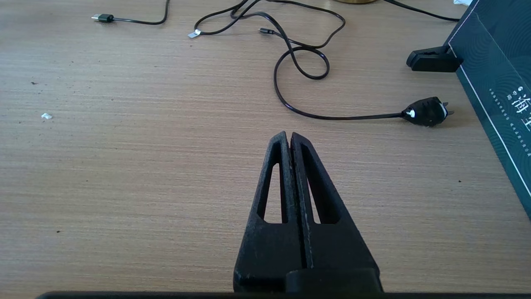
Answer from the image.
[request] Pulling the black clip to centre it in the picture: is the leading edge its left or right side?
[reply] left
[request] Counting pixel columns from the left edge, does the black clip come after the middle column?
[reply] yes
